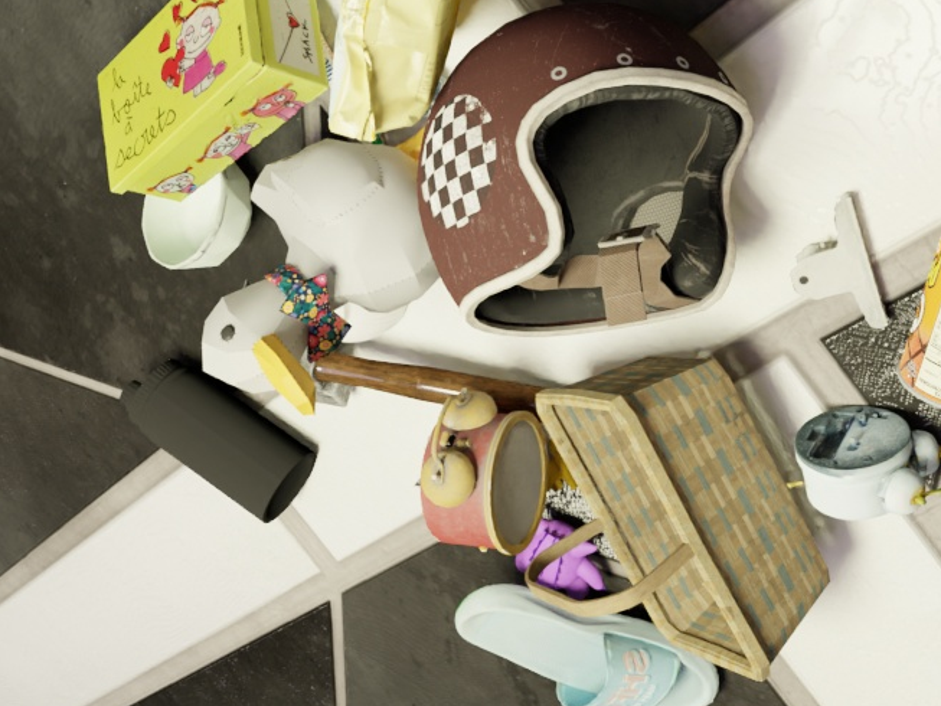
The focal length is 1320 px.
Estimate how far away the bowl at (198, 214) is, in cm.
119.8
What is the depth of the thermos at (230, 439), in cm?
133.4
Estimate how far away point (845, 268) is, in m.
0.928
